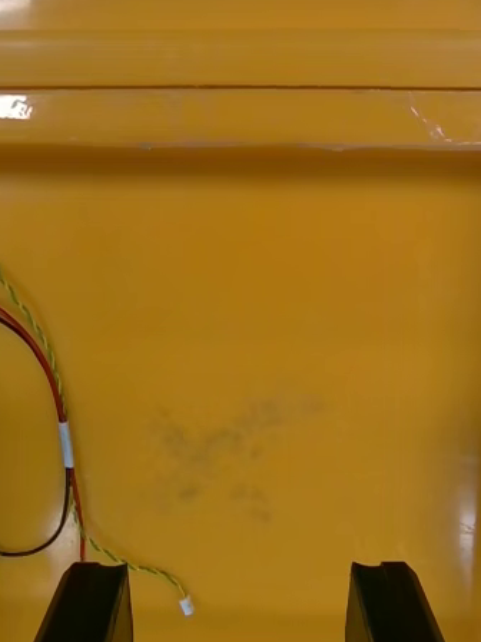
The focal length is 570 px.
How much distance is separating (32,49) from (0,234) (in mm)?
100

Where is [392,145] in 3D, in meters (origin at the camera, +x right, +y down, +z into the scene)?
(0.044, -0.051, 0.162)

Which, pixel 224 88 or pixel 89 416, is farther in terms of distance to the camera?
pixel 89 416

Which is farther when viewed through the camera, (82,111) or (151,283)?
(151,283)

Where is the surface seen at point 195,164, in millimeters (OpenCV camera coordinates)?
(-18, -64, 228)

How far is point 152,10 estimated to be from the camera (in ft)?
0.693

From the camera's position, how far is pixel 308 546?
0.913 feet

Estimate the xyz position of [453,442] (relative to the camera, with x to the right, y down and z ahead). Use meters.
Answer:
(0.097, 0.055, 0.259)

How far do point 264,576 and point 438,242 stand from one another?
0.598ft

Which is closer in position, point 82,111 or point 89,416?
point 82,111

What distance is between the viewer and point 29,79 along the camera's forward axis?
0.162m

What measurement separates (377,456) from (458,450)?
3.7cm

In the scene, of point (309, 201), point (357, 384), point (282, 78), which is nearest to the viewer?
point (282, 78)

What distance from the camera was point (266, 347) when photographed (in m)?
0.249

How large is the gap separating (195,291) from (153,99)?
0.097m

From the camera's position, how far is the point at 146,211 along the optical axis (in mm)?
234

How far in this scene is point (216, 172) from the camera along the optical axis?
0.750 feet

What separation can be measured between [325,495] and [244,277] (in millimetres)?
112

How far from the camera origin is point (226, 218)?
23.4 centimetres

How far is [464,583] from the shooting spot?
28.1cm

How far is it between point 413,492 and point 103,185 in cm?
19.7

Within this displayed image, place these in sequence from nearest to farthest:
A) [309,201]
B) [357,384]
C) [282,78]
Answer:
[282,78]
[309,201]
[357,384]

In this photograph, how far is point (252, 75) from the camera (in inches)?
6.24
